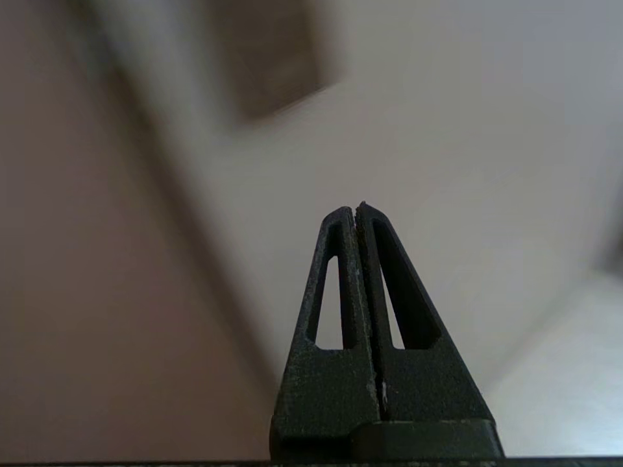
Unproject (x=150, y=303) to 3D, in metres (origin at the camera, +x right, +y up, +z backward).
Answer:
(-0.193, -0.084, -0.506)

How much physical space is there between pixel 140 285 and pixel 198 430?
287mm

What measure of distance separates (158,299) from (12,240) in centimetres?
16.5

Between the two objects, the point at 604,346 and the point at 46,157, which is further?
the point at 604,346

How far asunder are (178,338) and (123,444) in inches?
7.05

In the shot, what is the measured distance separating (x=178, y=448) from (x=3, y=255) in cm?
39.9

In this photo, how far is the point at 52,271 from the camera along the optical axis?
431 mm

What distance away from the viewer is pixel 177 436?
2.059 ft

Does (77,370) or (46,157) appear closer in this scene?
(46,157)

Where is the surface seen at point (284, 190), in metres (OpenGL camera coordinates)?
(-0.027, 0.043, -0.426)

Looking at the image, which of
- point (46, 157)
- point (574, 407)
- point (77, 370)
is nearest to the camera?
point (46, 157)

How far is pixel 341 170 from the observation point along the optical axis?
45.3cm

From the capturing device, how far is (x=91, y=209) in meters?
0.425

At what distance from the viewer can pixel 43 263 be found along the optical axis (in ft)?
1.386

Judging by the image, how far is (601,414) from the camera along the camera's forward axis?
89.1cm

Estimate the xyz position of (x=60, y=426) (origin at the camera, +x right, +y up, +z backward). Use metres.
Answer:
(-0.304, -0.235, -0.509)

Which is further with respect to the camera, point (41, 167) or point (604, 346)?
point (604, 346)

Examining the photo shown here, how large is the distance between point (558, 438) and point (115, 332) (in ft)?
2.949

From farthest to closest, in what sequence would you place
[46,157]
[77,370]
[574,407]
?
[574,407], [77,370], [46,157]

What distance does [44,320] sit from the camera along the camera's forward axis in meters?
0.445

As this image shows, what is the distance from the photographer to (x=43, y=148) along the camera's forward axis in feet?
1.260

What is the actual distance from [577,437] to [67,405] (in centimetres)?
95.5

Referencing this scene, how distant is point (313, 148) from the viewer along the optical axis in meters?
0.417
